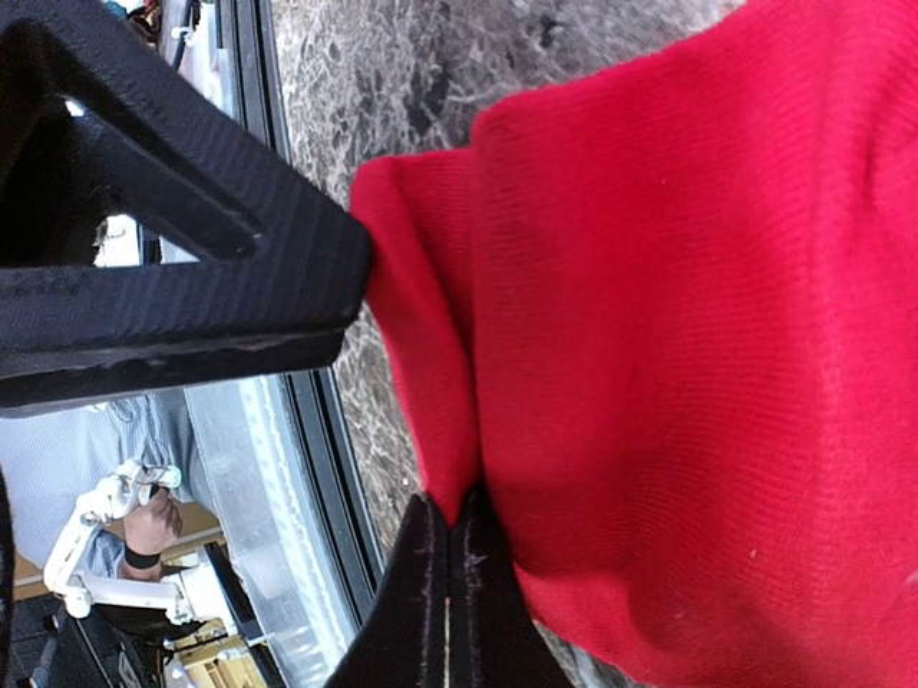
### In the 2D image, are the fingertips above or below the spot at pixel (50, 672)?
Above

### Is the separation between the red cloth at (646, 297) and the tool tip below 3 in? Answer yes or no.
Yes

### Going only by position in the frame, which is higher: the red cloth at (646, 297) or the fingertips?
The red cloth at (646, 297)

